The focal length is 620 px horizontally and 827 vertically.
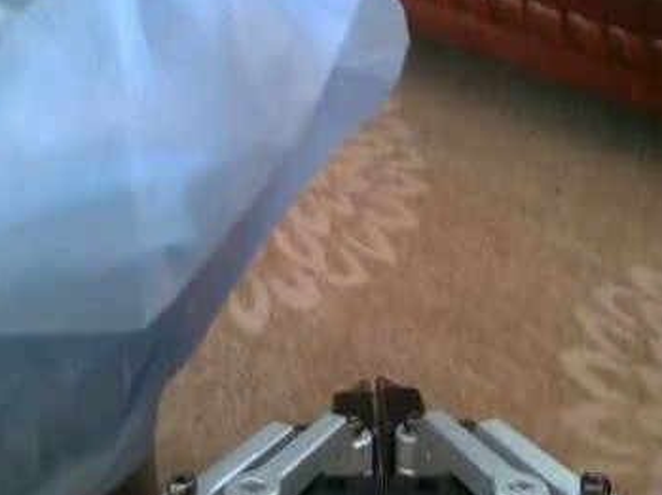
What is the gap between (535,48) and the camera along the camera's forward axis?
0.634 meters

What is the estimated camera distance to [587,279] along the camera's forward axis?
0.575 meters

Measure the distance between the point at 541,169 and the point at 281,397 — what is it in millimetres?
383

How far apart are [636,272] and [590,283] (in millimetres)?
55

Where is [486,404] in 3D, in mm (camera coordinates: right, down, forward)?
(118, 89, 471)

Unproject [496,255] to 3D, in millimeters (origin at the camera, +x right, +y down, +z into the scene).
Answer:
(157, 5, 586)

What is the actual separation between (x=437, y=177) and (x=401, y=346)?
7.86 inches

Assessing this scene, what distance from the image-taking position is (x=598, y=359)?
1.685 feet

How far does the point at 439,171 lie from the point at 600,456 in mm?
284

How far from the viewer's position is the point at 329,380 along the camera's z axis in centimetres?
47.5

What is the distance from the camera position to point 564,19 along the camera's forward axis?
2.014 feet

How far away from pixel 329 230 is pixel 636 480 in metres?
0.294

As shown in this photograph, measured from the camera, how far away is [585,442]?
458 millimetres

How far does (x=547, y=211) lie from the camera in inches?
25.13

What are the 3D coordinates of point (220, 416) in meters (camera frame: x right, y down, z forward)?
(-0.078, 0.089, 0.443)

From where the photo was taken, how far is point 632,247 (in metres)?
0.612

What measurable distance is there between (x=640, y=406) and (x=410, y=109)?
0.369 m

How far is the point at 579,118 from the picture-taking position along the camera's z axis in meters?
0.758
